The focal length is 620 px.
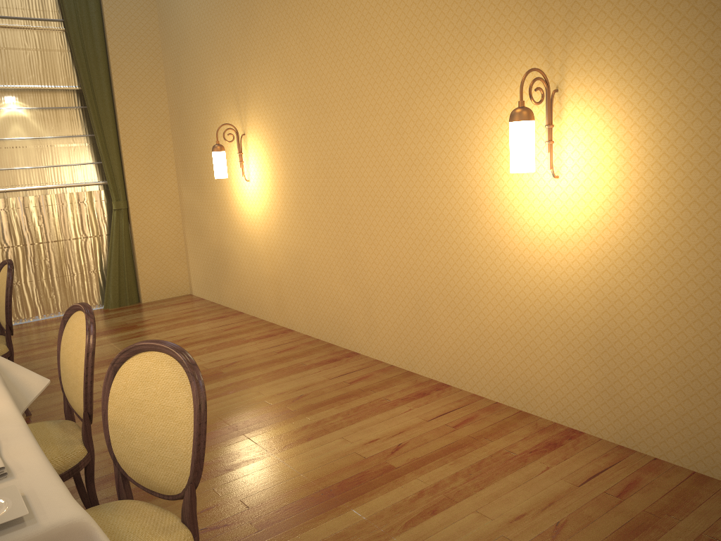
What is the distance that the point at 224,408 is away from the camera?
3.78 meters

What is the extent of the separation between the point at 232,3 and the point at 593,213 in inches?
150

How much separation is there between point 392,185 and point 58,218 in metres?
4.10

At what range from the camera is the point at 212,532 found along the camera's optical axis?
8.25 feet

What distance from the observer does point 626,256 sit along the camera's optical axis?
282 centimetres

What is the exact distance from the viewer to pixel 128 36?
6476 millimetres

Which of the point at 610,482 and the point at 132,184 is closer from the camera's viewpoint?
the point at 610,482

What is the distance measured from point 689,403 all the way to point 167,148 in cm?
578

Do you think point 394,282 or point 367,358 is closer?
point 394,282

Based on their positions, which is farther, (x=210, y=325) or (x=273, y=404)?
(x=210, y=325)

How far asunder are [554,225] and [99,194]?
519 cm

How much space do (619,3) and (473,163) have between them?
1.07 m

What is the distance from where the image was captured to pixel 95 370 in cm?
466

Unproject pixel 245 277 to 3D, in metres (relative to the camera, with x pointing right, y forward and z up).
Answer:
(-1.10, 5.97, -0.07)

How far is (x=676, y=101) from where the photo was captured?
99.8 inches

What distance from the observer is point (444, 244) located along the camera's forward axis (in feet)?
12.3

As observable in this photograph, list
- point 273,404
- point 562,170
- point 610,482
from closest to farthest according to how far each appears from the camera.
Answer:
1. point 610,482
2. point 562,170
3. point 273,404

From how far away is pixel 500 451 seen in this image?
3016 mm

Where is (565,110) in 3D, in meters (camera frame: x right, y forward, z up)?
(0.97, 2.95, 0.76)

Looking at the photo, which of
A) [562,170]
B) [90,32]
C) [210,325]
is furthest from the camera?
[90,32]

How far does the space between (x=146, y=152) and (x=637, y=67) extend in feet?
17.6

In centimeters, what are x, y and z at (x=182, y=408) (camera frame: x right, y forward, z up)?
(-50, 174, -39)

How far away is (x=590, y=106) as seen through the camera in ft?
9.32
